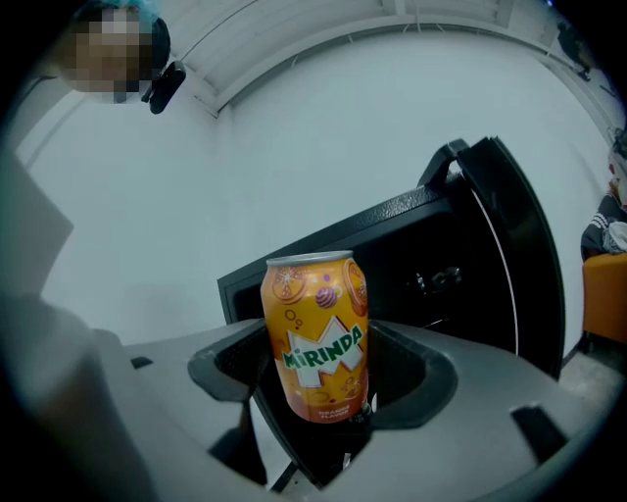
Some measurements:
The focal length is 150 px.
Relative to the camera, the orange Mirinda can at pixel 315,336 sits at a depth of 6.3 cm.
Relative to the camera, the spot at 307,366 sits at a depth of 6.4 cm.
Relative to the camera, the spot at 236,238 sits at a depth of 68.9 cm.
